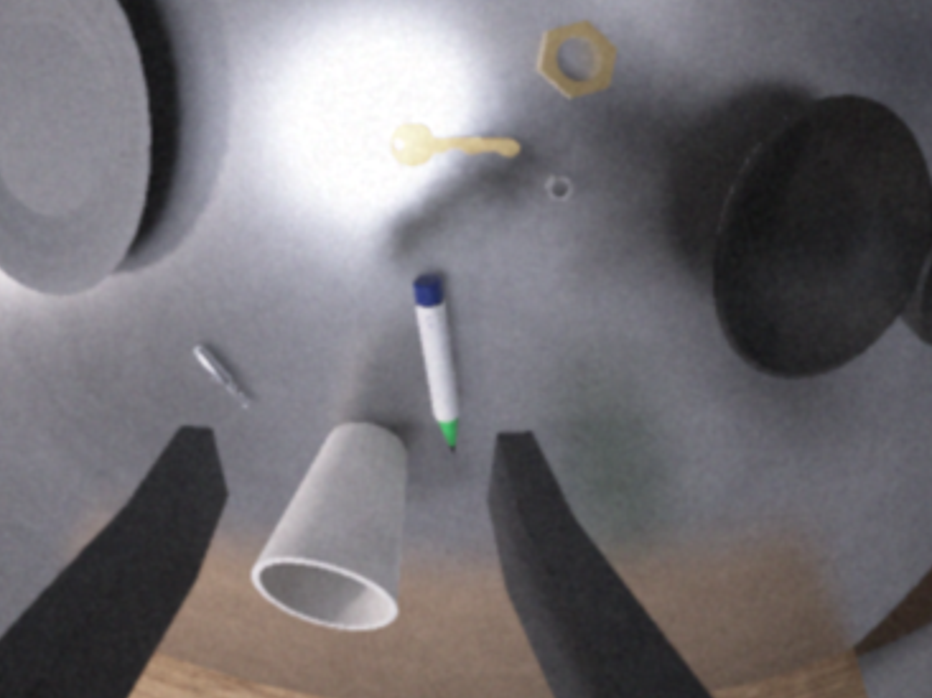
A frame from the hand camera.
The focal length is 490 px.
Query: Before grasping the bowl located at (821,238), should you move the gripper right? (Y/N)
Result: Y
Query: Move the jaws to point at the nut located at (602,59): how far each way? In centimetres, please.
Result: Correction is 8.3 cm to the right and 10.4 cm up.
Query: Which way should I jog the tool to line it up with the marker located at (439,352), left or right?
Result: Confirmed: right.
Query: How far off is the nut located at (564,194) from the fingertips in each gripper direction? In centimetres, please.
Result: 7.7 cm to the right, 5.2 cm up and 9.4 cm forward, relative to the hand.
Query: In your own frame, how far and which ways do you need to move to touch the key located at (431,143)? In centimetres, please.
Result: It's 2.4 cm to the right, 6.9 cm up and 10.2 cm forward.
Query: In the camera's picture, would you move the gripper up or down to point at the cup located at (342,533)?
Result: Go down.
